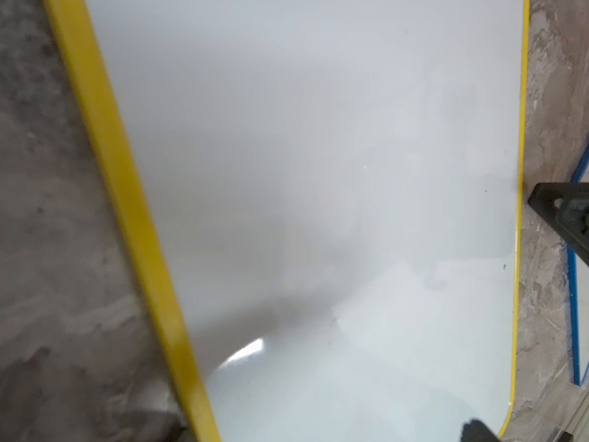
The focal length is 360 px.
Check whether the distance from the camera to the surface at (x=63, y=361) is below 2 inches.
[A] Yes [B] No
[B] No

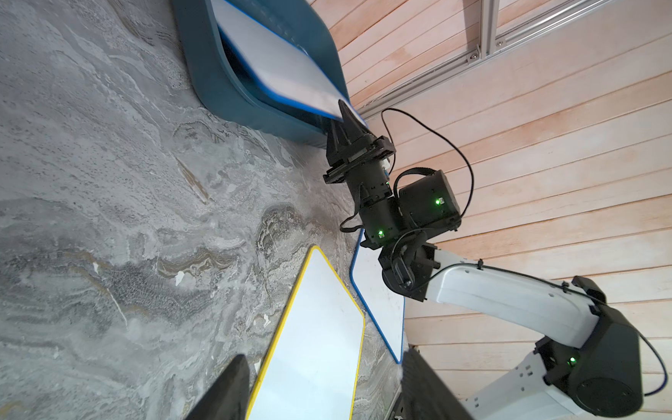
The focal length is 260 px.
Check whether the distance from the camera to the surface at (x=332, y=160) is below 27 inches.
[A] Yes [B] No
[A] Yes

